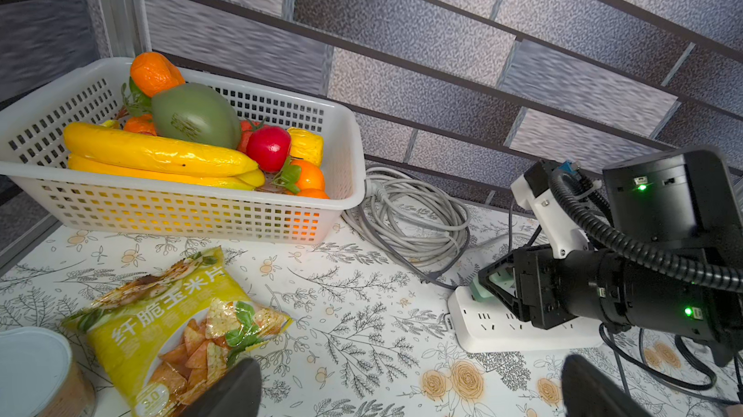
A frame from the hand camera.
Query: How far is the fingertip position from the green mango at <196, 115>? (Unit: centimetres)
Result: 40.3 centimetres.
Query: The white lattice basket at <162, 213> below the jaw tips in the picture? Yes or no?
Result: No.
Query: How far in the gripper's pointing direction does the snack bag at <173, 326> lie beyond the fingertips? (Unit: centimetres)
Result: 12.2 centimetres.
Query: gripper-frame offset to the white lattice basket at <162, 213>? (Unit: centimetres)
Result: Left: 26.0 centimetres, down: 7.6 centimetres and forward: 22.2 centimetres.
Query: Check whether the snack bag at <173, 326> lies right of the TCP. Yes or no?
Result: No.
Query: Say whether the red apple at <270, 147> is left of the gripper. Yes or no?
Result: Yes.
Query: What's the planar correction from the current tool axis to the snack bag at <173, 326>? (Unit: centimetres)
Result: Left: 19.7 centimetres and down: 12.2 centimetres.
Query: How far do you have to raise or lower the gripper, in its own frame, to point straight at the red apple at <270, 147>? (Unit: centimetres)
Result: Down: 4.6 centimetres.
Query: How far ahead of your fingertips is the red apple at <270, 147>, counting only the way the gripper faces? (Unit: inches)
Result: 13.2 inches.
